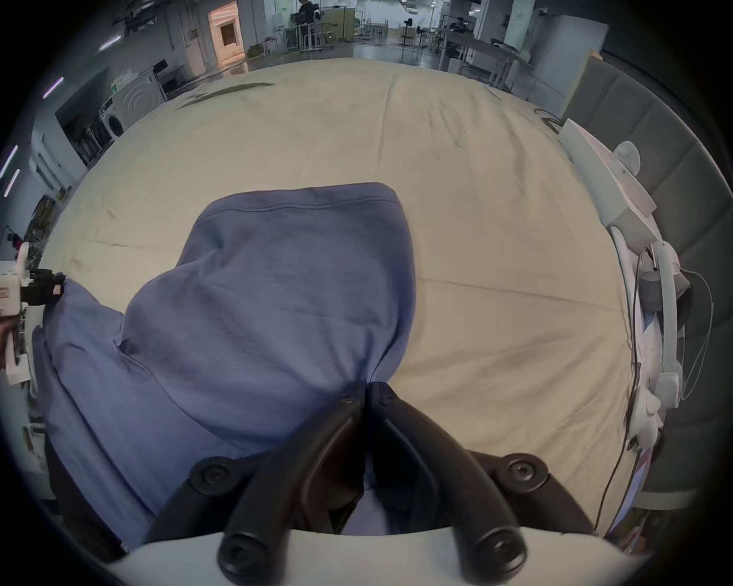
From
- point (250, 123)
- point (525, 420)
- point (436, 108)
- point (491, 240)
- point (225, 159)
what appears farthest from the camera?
point (436, 108)

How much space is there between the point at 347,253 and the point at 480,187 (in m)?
0.144

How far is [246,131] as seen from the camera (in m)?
0.194

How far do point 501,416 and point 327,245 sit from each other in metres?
0.153

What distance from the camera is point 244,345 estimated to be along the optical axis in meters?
0.111

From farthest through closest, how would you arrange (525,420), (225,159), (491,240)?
(225,159) > (491,240) > (525,420)

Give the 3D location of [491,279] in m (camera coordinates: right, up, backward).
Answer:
(0.086, 0.009, -0.134)

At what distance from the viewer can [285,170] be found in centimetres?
16.2

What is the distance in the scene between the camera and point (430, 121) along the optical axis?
212 millimetres

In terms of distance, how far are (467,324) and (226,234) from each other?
17.1 centimetres

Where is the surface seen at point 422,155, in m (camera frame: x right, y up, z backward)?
(0.054, 0.133, -0.178)

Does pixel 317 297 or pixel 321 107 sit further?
pixel 321 107

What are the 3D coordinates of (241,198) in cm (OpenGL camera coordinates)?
(-9.7, 7.4, -14.0)

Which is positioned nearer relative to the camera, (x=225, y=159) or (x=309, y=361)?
(x=309, y=361)

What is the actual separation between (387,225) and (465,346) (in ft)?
0.292

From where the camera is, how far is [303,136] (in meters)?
0.185

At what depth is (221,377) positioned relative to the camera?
103 mm

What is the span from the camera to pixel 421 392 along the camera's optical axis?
4.35 inches

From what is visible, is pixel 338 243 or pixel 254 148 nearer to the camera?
pixel 338 243

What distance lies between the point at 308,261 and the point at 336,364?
0.062 meters

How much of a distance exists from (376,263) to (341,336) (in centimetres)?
4.7

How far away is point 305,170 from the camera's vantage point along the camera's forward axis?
6.40 inches

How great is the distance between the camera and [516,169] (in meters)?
0.190
